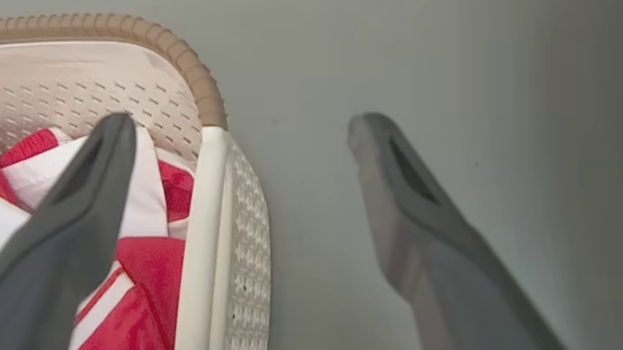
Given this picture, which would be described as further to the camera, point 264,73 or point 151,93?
point 264,73

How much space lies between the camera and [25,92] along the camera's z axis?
28.5 centimetres

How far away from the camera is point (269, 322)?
0.983ft

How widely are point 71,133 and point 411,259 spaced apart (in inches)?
11.53

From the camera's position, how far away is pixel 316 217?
12.34 inches

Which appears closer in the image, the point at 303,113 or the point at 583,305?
the point at 583,305

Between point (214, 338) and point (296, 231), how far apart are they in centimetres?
14.2

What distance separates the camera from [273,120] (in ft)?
1.103

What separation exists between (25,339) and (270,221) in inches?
9.89

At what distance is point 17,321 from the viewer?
0.066 m

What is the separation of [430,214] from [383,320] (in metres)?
0.215

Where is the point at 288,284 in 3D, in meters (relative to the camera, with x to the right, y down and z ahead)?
(-0.012, 0.056, 0.304)

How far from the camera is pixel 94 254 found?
83 millimetres

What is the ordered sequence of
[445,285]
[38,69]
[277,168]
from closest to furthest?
[445,285], [38,69], [277,168]

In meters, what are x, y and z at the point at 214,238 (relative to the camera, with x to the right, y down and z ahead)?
(-0.030, 0.020, 0.178)

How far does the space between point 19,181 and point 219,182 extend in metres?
0.170

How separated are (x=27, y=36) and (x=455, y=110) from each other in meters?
0.225

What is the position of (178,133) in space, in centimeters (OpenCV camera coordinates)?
(-7.0, -2.2, 29.2)

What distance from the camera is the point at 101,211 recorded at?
0.278ft

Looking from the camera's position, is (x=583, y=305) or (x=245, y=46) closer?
(x=583, y=305)

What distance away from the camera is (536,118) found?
30.3 cm

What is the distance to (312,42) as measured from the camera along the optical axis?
34.5 cm

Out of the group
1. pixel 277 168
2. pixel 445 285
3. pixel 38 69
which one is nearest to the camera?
pixel 445 285
